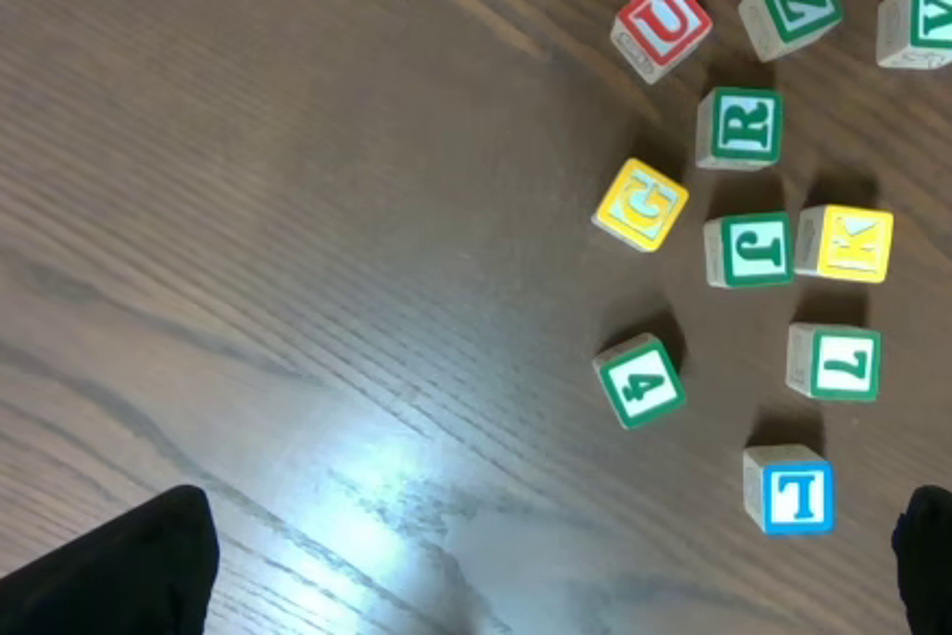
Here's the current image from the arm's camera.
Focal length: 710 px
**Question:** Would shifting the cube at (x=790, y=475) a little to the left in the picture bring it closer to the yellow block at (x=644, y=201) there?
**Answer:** yes

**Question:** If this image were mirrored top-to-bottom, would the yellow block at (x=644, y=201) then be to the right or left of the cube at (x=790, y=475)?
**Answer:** left

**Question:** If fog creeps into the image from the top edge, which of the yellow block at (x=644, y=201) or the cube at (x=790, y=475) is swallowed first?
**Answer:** the yellow block

